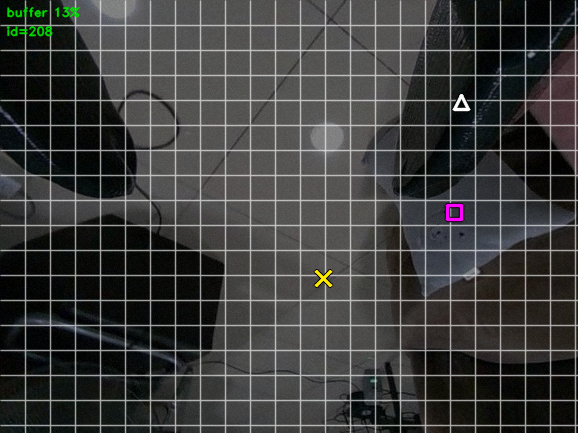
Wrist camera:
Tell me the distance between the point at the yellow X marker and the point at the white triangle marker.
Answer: Around 129.1 cm.
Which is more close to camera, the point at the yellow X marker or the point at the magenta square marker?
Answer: The point at the magenta square marker.
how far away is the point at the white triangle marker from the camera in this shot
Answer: Around 6.2 cm.
